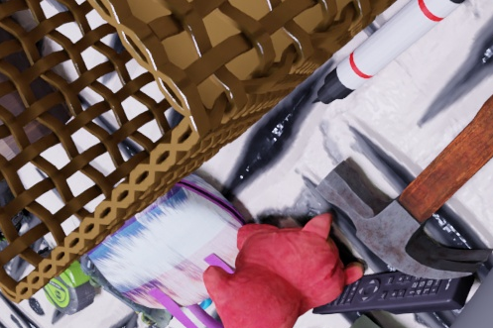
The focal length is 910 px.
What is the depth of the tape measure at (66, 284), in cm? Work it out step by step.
Opposite edges: (53, 306), (90, 276)
True size across the view ≈ 4.8 cm
Size in the image = √((90 − 53)² + (306 − 276)²) = 48 px
Distance = focal length × true size ÷ size in the image = 910 × 4.8 ÷ 48 = 91.0 cm
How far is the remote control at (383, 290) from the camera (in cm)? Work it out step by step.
Opposite edges: (314, 309), (460, 308)
True size across the view ≈ 10.4 cm
Size in the image = √((460 − 314)² + (309 − 308)²) = 146 px
Distance = focal length × true size ÷ size in the image = 910 × 10.4 ÷ 146 = 64.8 cm
